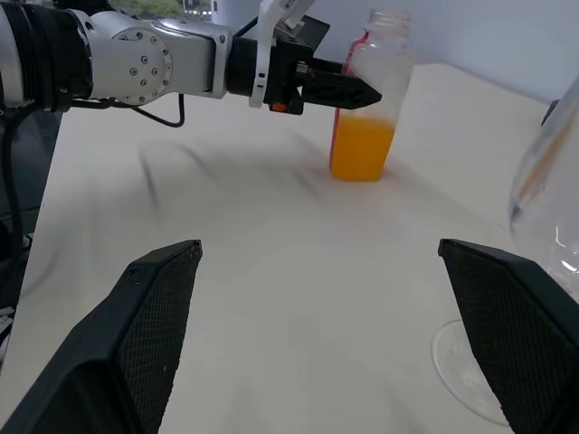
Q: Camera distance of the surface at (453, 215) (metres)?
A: ~0.335 m
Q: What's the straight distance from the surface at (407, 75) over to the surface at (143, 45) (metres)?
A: ~0.226 m
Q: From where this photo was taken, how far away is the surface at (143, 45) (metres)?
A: ~0.269 m
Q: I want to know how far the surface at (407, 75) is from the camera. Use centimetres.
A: ~32.3 cm
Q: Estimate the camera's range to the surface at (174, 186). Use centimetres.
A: ~34.6 cm
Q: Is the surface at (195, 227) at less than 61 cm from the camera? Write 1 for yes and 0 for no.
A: 1
